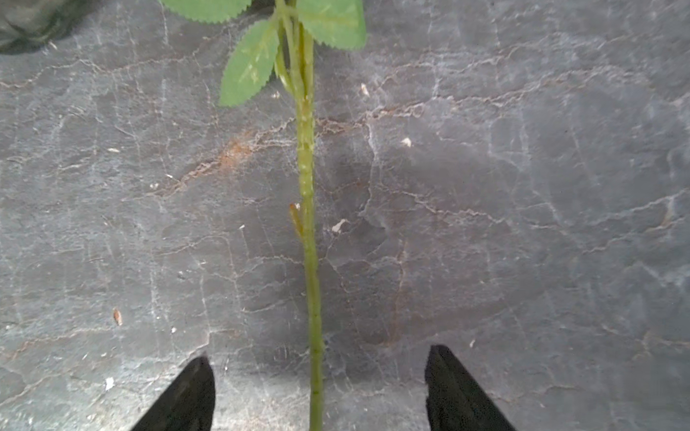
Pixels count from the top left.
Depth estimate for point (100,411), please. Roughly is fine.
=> 13 centimeters
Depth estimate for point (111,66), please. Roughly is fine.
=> 14 centimeters
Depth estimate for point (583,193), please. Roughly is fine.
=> 16 centimeters
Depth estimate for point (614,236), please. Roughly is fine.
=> 16 centimeters
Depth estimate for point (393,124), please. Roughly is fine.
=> 15 centimeters
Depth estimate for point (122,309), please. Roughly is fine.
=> 13 centimeters
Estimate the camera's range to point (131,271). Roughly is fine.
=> 14 centimeters
